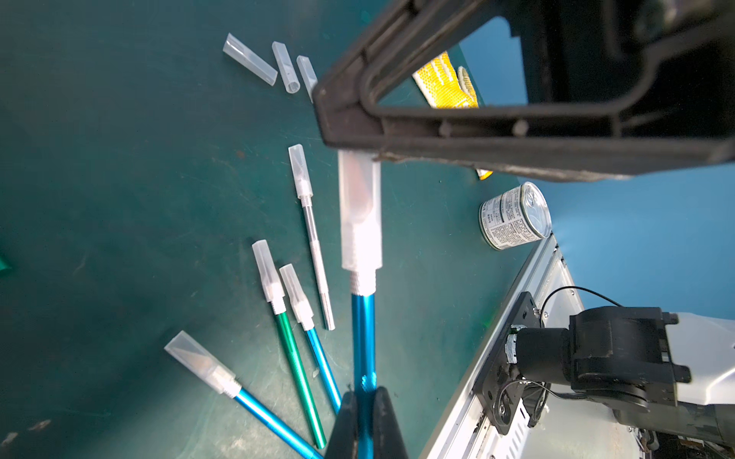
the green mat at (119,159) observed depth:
144 millimetres
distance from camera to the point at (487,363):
301 millimetres
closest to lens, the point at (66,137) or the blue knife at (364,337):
the blue knife at (364,337)
